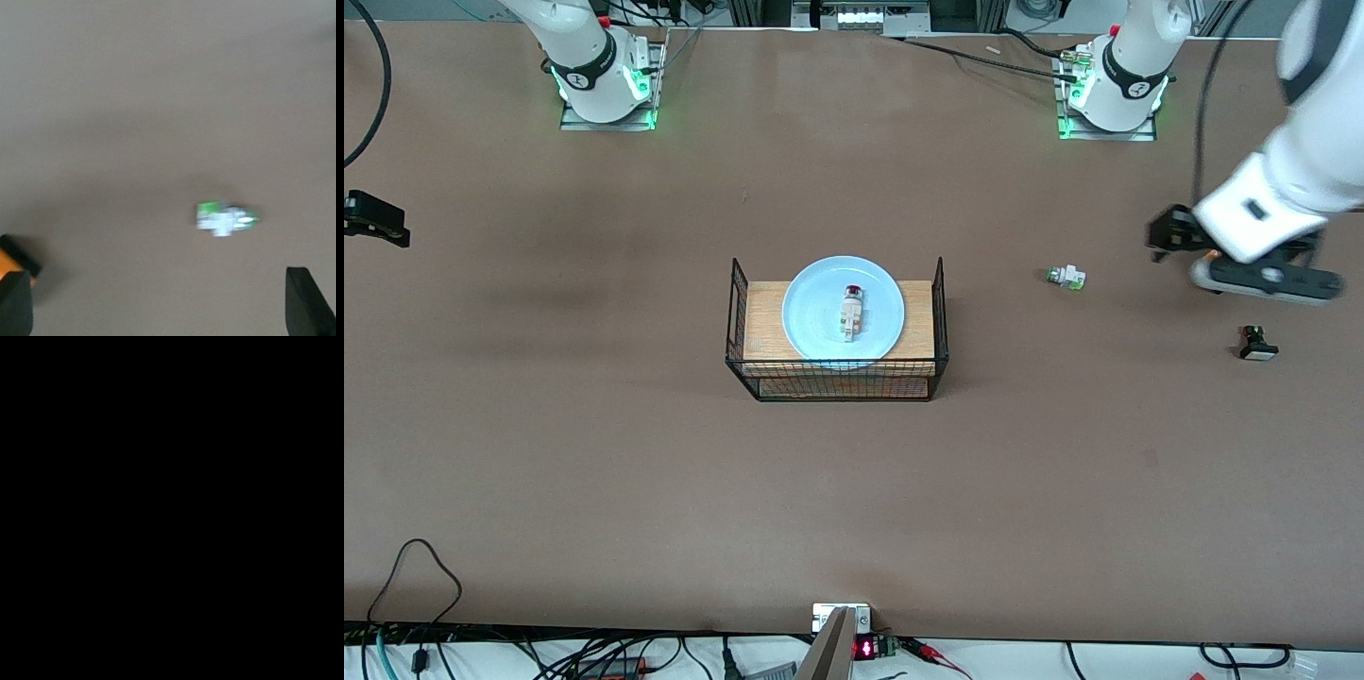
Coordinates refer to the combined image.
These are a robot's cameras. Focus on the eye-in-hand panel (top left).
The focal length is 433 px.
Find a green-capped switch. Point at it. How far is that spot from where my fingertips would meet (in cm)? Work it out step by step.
Where the fingertips would meet: at (161, 279), depth ≈ 16.4 cm
Green-capped switch: at (224, 218), depth ≈ 51.3 cm
Ahead = object depth - fingertip depth = 51.3 - 16.4 = 34.9 cm
Right of the fingertips ≈ 5.3 cm
Down from the fingertips ≈ 6.0 cm
Distance = sqrt(ahead^2 + right^2 + down^2) = sqrt(34.9^2 + 5.3^2 + 6.0^2) = 35.8 cm
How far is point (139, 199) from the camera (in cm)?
54.6
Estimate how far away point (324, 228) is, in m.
0.55
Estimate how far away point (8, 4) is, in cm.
49.9
